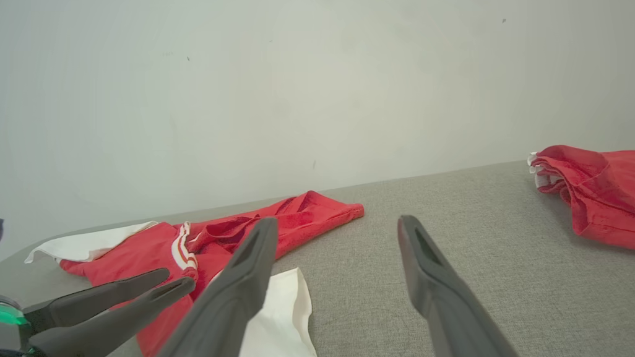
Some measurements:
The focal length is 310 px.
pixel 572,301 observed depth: 8 in
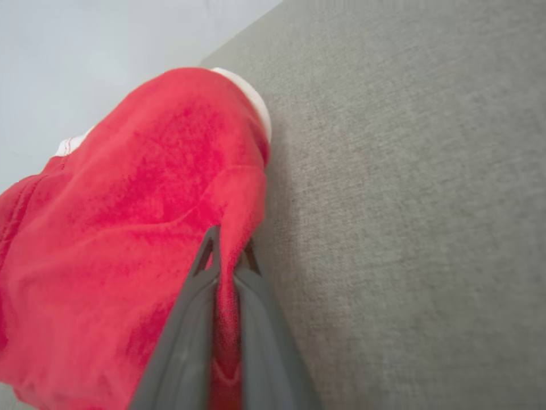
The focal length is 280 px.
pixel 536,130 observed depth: 4 in
